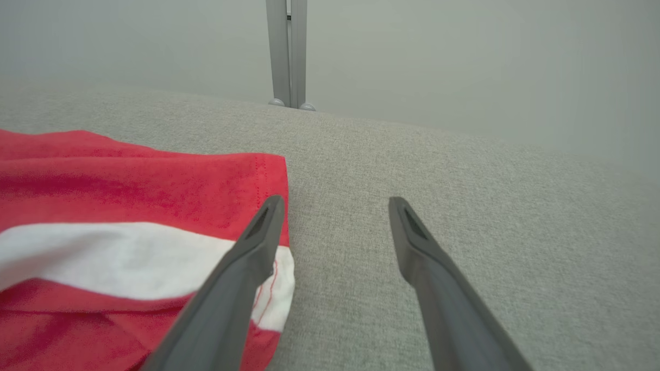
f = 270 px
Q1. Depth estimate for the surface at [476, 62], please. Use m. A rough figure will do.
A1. Close to 0.50 meters.

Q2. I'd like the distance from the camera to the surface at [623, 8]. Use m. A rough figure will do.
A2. Looks like 0.41 meters.

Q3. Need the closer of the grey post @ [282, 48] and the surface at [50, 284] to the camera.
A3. That would be the surface at [50, 284].

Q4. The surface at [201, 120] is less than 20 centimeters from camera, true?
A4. Nope.

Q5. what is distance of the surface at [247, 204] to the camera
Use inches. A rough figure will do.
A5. I'd say 6 inches.

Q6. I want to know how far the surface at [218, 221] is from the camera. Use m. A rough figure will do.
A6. Roughly 0.14 meters.

